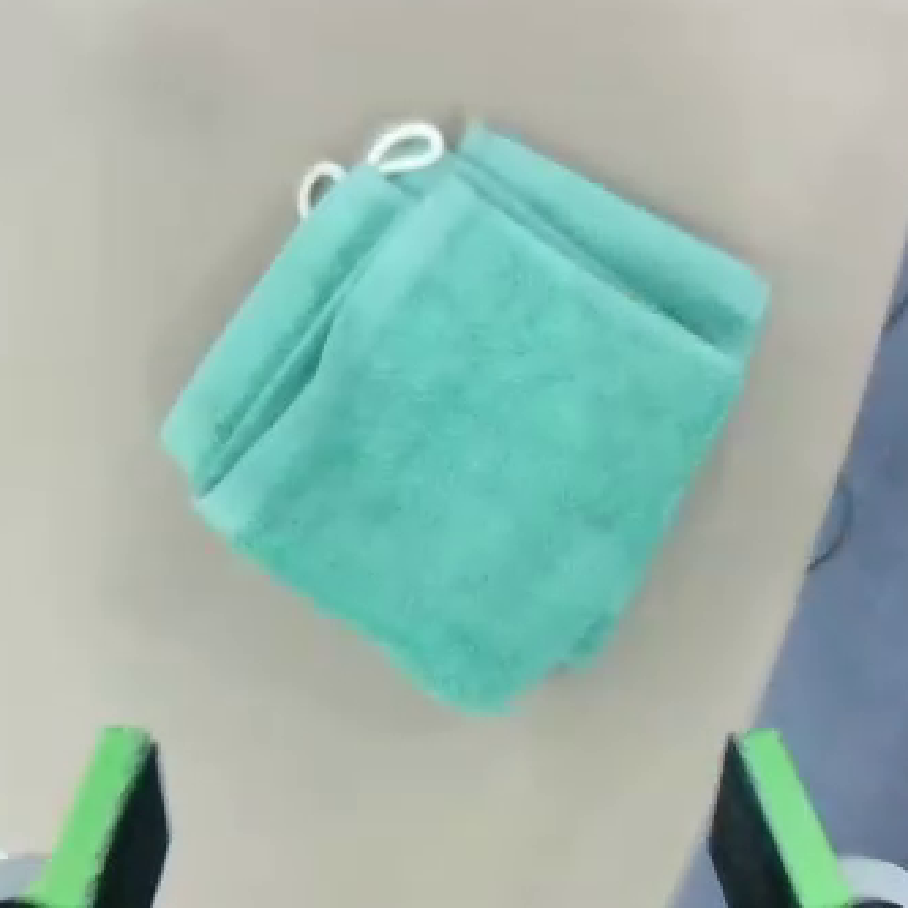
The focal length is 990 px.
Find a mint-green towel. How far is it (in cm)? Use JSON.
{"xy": [454, 418], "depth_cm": 40.7}
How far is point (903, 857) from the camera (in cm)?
138.9
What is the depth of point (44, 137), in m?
0.42
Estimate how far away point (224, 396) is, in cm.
39.9
